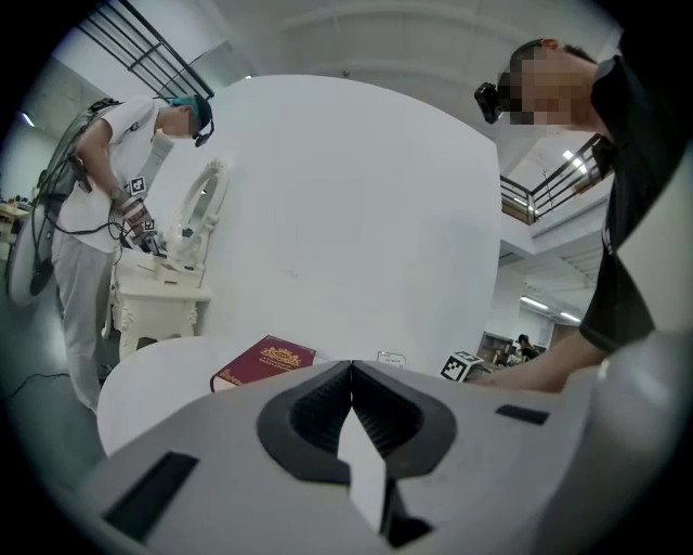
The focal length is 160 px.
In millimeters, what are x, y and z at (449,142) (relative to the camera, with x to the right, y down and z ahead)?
(525, -711, 621)

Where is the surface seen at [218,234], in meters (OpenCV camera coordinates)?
(-0.751, -0.257, 0.778)

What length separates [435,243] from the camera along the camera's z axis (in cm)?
58.3

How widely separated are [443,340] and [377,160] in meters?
0.83

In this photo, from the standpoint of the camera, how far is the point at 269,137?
0.83 meters

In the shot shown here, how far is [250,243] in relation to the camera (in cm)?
72.5

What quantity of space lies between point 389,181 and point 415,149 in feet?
0.84

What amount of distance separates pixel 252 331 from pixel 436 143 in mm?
1283

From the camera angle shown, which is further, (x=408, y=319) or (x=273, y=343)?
(x=408, y=319)

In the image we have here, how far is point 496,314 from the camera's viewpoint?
2.88 meters

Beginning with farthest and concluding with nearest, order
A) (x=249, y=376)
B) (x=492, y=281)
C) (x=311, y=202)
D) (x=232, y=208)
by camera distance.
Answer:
(x=232, y=208) → (x=311, y=202) → (x=492, y=281) → (x=249, y=376)

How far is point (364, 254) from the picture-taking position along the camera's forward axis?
2.046 feet

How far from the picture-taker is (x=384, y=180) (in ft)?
2.12

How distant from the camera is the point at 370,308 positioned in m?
0.60

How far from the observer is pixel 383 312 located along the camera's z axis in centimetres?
58.6

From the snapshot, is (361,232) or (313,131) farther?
(313,131)

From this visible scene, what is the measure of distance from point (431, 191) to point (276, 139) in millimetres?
993

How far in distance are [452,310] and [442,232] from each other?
305 mm

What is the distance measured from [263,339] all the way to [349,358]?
315 millimetres

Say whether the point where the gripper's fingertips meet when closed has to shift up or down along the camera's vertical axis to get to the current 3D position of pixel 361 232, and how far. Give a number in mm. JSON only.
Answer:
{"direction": "up", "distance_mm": 240}

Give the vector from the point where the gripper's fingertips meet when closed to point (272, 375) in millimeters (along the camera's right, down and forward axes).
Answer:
(-172, 154, 193)

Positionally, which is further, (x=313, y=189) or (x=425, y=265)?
(x=313, y=189)

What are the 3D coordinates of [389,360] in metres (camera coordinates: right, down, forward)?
(0.135, 0.271, 0.503)

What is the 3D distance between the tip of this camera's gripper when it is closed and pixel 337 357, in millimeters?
544

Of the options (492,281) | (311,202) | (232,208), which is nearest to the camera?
(492,281)

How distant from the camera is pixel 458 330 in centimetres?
53.3

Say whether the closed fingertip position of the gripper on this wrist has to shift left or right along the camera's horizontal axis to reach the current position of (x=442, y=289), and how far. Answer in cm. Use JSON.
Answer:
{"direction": "right", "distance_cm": 34.0}
